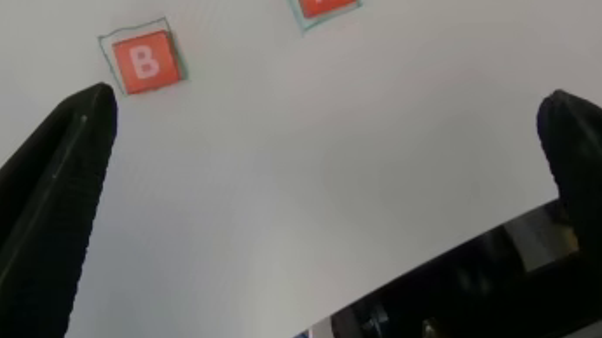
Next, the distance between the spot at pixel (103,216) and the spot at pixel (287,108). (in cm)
12.5 centimetres
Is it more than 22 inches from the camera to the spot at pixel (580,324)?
no
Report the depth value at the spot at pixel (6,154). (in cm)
31.3 centimetres
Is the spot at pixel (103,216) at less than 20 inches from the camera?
yes
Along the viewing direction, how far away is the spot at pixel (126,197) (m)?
0.329 metres
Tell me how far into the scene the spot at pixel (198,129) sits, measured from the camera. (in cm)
32.8 centimetres
